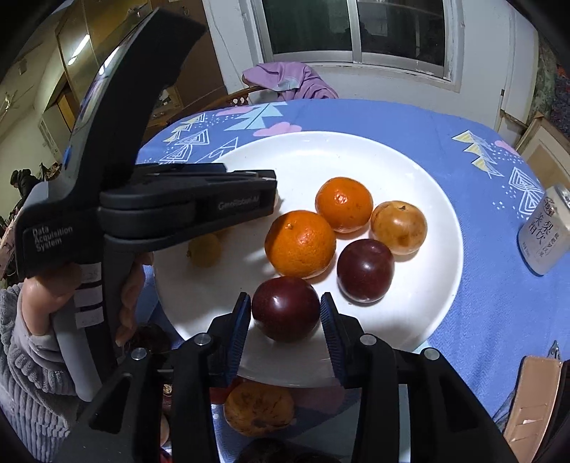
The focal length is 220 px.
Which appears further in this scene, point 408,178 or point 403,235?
point 408,178

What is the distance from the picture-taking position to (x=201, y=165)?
0.555ft

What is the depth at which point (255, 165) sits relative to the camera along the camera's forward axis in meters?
0.242

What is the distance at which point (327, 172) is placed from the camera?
0.749 feet

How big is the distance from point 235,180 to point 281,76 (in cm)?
98.6

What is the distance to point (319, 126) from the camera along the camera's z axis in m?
0.315

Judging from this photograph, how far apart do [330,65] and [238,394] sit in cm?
134.6

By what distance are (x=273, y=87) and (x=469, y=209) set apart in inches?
38.03

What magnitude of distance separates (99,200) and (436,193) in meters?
0.226

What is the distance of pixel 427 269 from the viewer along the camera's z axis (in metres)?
0.139

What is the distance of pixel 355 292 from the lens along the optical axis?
12.5 centimetres

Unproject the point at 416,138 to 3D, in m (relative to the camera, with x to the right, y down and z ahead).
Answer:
(0.201, -0.162, 0.269)

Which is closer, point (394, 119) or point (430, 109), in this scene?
point (394, 119)

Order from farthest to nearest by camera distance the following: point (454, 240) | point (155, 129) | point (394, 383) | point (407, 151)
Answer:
point (155, 129) > point (407, 151) > point (454, 240) > point (394, 383)

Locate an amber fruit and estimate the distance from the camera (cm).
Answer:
[399, 228], 13.3 cm

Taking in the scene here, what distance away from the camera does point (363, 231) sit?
175 millimetres

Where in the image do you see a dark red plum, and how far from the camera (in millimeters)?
(285, 308), 108 millimeters

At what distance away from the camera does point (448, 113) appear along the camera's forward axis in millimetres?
796

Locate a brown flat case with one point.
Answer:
(534,392)

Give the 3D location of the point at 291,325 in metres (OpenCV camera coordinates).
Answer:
(0.003, 0.043, 0.108)
